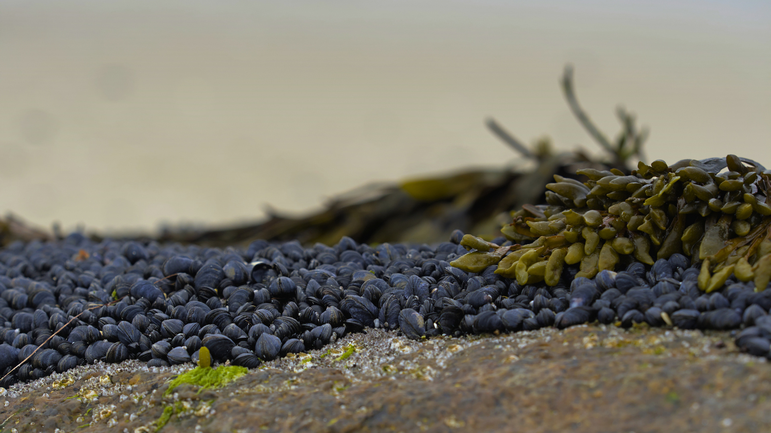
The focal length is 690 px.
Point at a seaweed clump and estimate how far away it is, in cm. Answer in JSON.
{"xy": [207, 374], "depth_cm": 52.2}
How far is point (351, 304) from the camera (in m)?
0.58
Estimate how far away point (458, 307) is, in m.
0.54
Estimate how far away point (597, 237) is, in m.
0.57
